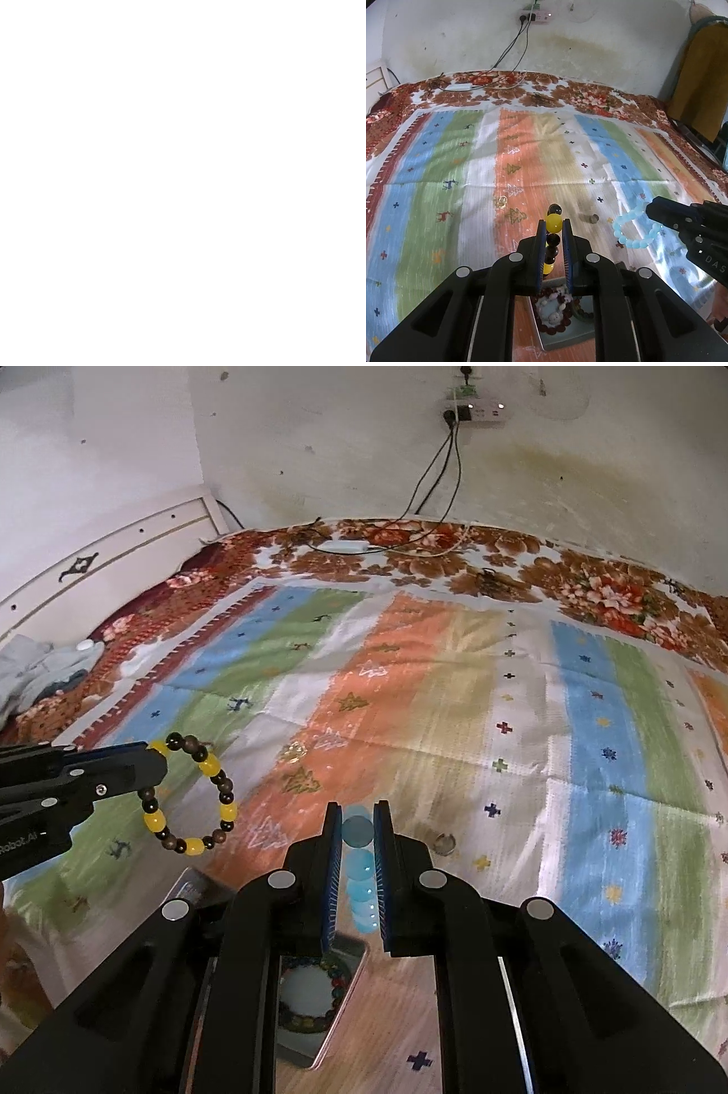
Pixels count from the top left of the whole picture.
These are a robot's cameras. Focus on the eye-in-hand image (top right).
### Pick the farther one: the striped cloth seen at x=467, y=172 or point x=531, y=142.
Point x=531, y=142.

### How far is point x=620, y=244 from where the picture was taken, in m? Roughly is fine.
~0.30 metres.

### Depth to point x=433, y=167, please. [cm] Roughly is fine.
~35 centimetres.

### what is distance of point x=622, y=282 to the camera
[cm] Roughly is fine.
~6 centimetres.

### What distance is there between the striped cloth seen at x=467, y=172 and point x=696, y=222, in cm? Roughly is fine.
~41 centimetres.

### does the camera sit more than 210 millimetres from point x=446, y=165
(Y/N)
Y.

